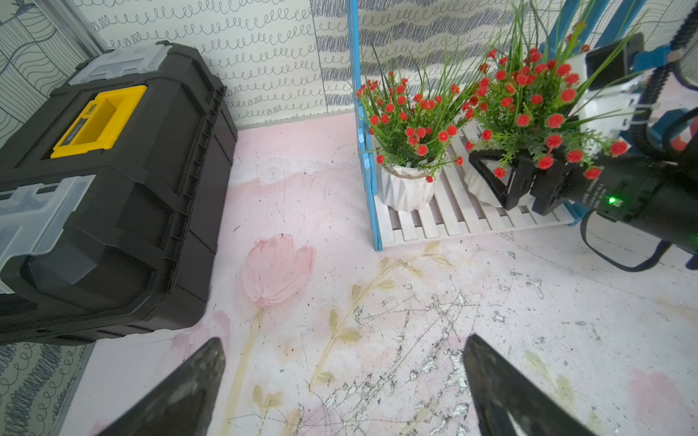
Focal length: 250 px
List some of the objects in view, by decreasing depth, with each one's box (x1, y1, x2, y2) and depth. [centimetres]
- blue and white shelf: [347, 0, 646, 251], 36.1 cm
- black toolbox: [0, 41, 237, 344], 21.8 cm

